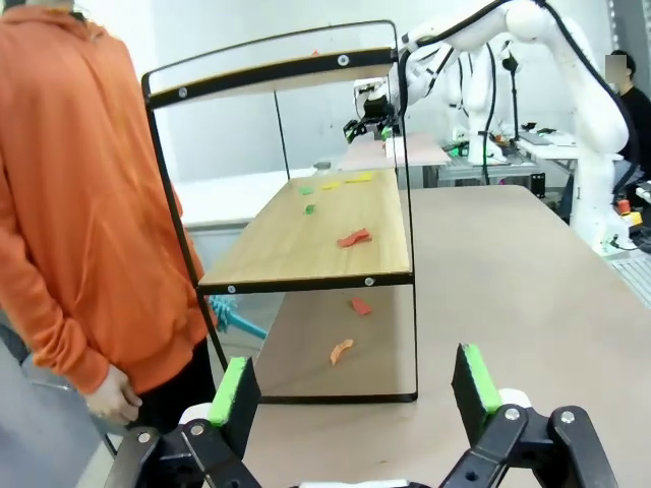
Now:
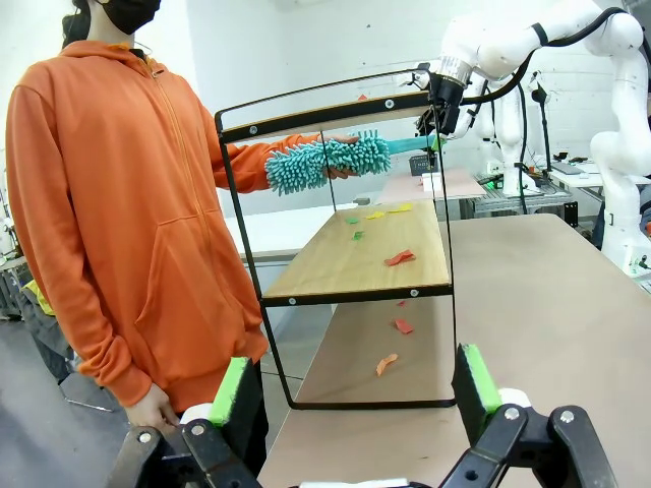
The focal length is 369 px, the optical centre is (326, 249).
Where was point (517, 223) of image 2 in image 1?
[483, 194]
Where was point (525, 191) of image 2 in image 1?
[490, 160]
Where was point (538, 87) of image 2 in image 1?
[509, 56]
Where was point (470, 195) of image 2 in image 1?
[434, 162]
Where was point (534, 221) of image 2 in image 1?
[501, 193]
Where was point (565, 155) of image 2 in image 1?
[533, 125]
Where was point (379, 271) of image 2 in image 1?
[331, 254]
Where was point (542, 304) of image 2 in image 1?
[511, 285]
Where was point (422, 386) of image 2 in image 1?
[380, 378]
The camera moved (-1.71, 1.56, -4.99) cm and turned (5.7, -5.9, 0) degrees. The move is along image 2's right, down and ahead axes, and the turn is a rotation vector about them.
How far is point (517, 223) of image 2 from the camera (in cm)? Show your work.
In image 1: (483, 194)
Lens distortion: too large to triangulate
Estimated depth: about 96.3 cm
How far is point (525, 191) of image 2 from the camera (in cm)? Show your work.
In image 1: (490, 160)
Lens distortion: too large to triangulate
Estimated depth: about 181.6 cm
